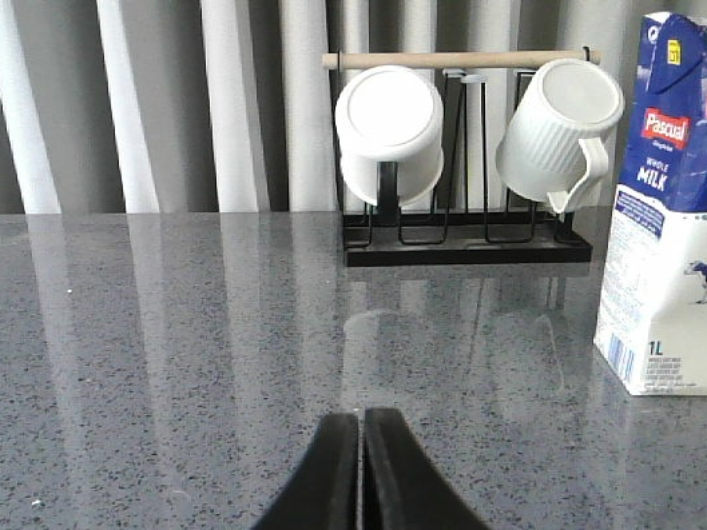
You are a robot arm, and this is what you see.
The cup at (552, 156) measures 8.3 centimetres across.
